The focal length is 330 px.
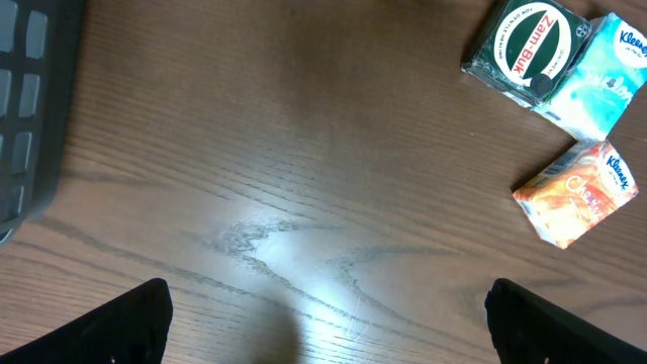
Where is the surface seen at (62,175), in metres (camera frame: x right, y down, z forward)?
(-0.203, -0.006, 0.250)

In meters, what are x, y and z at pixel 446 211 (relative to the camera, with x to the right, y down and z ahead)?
(0.100, 0.024, 0.272)

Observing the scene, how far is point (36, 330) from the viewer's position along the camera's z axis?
27.1cm

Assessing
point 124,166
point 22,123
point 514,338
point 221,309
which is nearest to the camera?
point 514,338

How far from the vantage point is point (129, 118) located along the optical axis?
246 millimetres

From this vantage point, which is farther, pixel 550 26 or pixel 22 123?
pixel 550 26

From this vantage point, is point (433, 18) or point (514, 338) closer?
point (514, 338)

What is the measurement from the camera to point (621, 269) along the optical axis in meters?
0.290

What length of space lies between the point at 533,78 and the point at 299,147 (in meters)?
0.176

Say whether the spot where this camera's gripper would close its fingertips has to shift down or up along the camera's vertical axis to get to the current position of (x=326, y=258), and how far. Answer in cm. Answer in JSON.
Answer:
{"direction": "down", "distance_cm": 2.9}

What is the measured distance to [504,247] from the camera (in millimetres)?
281

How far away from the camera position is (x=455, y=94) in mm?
256

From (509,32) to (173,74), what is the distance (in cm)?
24.2

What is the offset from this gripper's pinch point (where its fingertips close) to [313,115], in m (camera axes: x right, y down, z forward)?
(-0.008, -0.085, 0.158)

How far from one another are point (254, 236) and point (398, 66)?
0.175 metres

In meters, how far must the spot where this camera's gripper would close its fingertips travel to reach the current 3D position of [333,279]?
0.188

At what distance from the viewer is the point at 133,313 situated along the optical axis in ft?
0.257

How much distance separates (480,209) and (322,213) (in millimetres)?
132

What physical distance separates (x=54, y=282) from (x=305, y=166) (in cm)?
22.7

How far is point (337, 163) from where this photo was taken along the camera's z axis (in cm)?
26.0

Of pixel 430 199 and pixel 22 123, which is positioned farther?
pixel 430 199

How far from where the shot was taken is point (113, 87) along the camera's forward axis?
241 mm

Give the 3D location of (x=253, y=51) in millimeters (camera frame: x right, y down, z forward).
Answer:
(-53, -98, 243)

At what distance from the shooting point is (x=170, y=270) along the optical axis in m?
0.268

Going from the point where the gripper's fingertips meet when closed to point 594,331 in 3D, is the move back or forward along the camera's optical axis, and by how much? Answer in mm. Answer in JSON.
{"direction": "back", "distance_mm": 32}

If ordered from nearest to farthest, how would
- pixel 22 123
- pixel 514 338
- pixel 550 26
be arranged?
pixel 514 338, pixel 22 123, pixel 550 26

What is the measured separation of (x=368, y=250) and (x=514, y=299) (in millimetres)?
194
